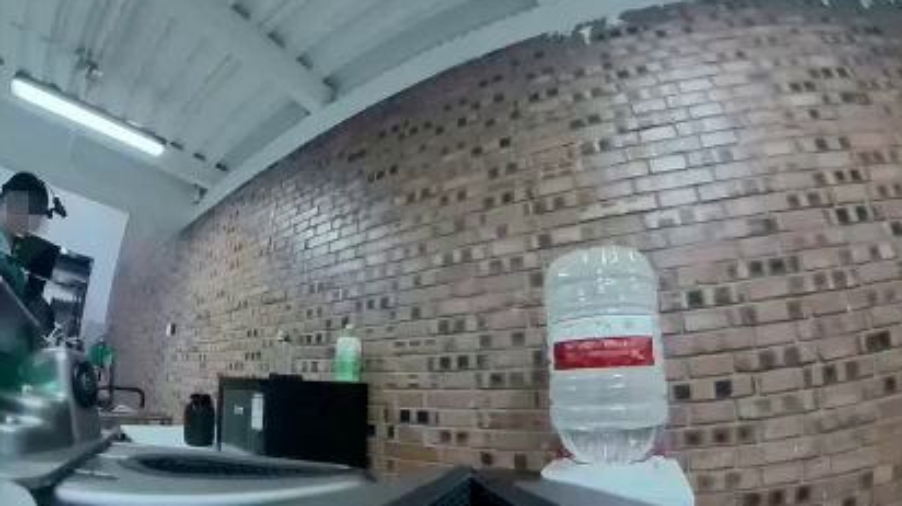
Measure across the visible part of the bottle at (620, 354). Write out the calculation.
Real size ≈ 21.6 cm
Edge pixels: (550, 357), (661, 353)
Apparent size = √((661 − 550)² + (357 − 353)²) = 111 px
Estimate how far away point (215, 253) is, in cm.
206.5
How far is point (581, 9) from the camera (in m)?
1.11
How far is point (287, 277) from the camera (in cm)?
154.7
